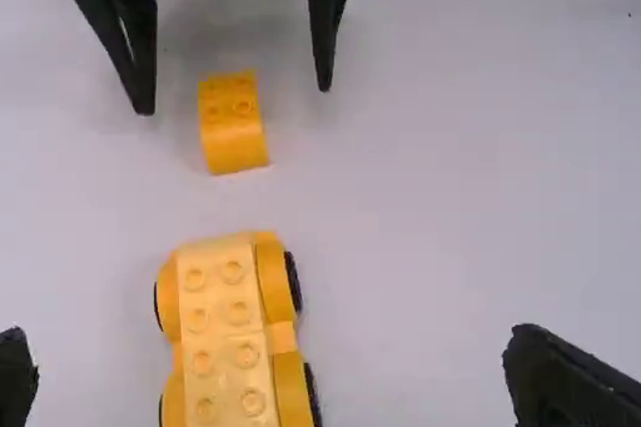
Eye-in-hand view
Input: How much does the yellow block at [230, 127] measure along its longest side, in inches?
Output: Somewhere around 2.1 inches.
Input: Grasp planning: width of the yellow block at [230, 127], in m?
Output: Maybe 0.031 meters.
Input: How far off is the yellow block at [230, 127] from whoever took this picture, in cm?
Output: 24.9 centimeters, roughly.
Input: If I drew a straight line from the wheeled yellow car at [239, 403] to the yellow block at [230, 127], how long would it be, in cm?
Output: I'd say 13.1 centimeters.
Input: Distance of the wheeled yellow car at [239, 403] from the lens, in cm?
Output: Approximately 17.2 centimeters.
